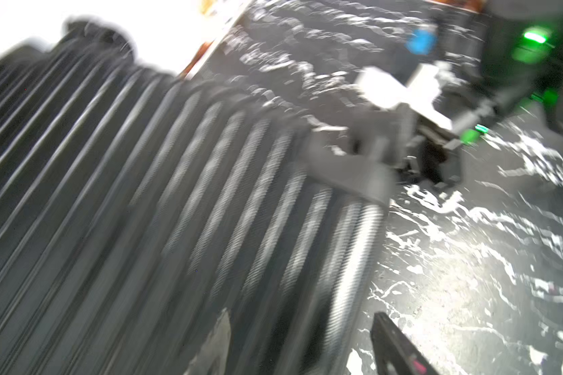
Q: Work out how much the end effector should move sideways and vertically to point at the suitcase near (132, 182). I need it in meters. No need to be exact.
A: Correction is 0.12 m to the left and 0.02 m up.
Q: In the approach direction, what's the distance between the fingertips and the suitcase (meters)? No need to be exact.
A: 0.09 m in the pointing direction.
